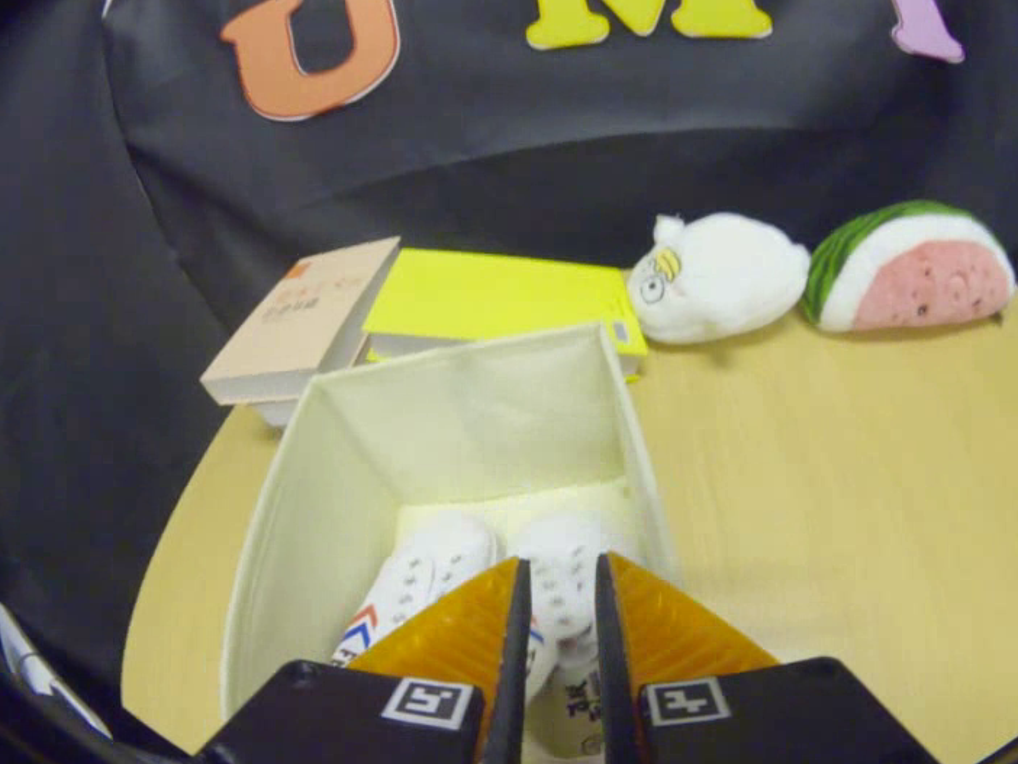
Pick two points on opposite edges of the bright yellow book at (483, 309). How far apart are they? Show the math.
True size ≈ 26.4 cm
Edge pixels: (374, 302), (635, 320)
Size in the image = √((635 - 374)² + (320 - 302)²) = 262 px
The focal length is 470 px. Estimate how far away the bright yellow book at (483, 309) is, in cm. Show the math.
Depth = focal length · true size / size in the image = 470 · 26.4 / 262 = 47.4 cm
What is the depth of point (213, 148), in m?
0.51
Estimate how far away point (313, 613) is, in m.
0.20
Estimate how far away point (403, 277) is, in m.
0.47
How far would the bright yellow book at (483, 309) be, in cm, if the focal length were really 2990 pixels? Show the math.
Depth = focal length · true size / size in the image = 2990 · 26.4 / 262 = 301.3 cm
